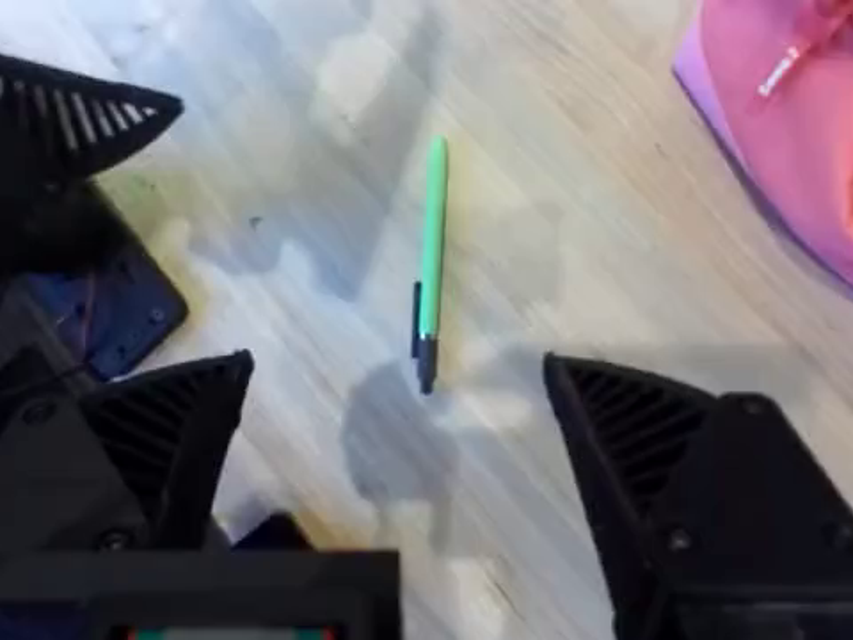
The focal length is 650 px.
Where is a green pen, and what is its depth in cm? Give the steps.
Position in the image: (429, 287)
Opposite edges: (421, 391), (437, 138)
Size in pixels = √((437 - 421)² + (391 - 138)²) = 254 px
Real size ≈ 14.4 cm
Depth = focal length · real size / size in pixels = 650 · 14.4 / 254 = 36.9 cm
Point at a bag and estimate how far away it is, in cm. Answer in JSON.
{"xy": [777, 64], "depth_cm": 27.6}
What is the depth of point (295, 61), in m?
0.397
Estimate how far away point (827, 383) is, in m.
0.327
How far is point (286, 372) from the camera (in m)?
0.391
